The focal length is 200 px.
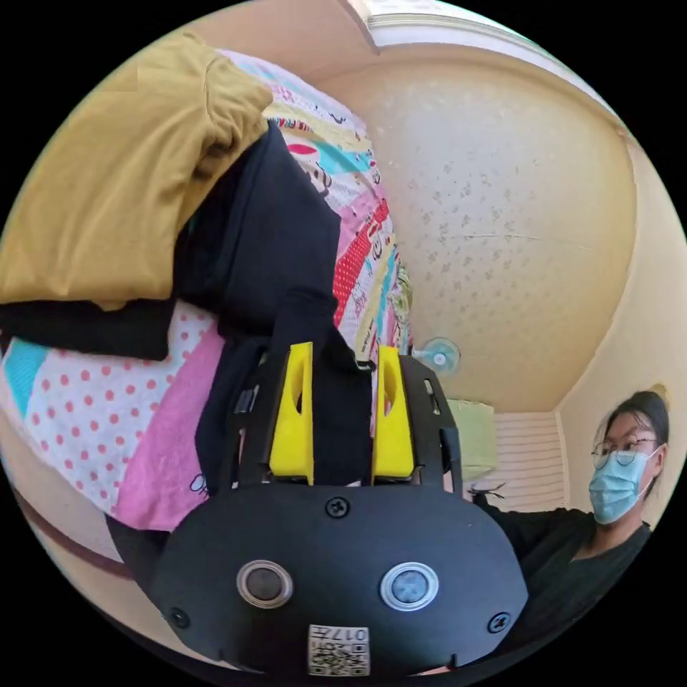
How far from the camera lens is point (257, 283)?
0.203 metres

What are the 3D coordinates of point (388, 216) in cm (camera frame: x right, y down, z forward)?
(28.4, -90.6, 118.4)

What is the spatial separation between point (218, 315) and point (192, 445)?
0.481 ft

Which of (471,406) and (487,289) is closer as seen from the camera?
(487,289)

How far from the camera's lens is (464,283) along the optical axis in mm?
1440

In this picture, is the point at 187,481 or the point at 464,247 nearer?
the point at 187,481

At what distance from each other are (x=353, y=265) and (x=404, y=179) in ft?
3.414

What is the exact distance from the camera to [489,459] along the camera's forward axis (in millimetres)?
1906

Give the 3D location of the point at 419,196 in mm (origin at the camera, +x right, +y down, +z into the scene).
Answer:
(493, -1042, 1088)

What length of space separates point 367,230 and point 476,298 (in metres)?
1.258

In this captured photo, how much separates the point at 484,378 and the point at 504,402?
0.696m

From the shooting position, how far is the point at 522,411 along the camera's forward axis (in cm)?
235.1

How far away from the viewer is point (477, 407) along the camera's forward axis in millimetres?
2349

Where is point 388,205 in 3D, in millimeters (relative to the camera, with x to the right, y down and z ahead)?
(293, -1009, 1189)

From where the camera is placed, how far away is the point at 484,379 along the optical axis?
211.4cm

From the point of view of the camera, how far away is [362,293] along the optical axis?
669 millimetres

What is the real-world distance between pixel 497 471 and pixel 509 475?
20.7 cm

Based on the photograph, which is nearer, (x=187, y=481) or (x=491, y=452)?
(x=187, y=481)

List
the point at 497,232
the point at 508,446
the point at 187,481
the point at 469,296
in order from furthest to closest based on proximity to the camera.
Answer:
1. the point at 508,446
2. the point at 469,296
3. the point at 497,232
4. the point at 187,481

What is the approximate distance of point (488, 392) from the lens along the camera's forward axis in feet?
7.362

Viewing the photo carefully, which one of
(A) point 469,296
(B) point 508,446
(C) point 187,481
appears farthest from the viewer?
(B) point 508,446

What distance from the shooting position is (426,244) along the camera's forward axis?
1.320 m

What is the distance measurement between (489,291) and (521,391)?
5.460 feet
